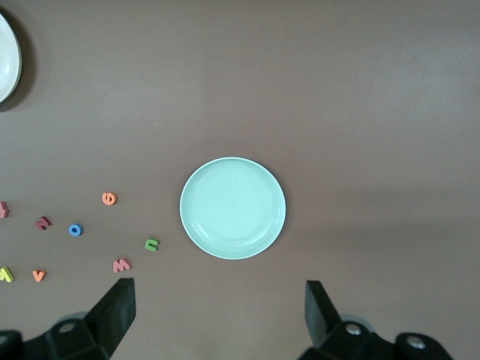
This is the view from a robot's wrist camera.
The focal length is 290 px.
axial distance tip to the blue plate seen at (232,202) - 0.398 metres
